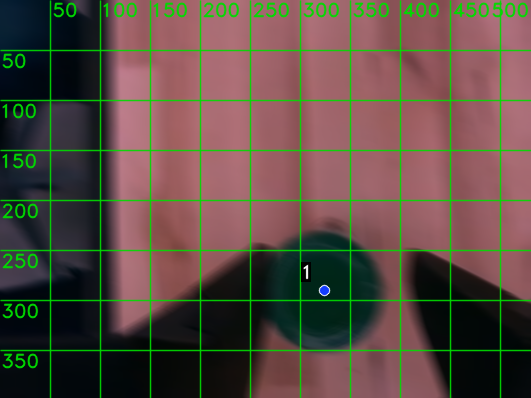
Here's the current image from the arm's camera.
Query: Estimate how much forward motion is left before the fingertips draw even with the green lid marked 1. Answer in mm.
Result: 17 mm.
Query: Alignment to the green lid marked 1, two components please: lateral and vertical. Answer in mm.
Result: Left: 5 mm, down: 21 mm.
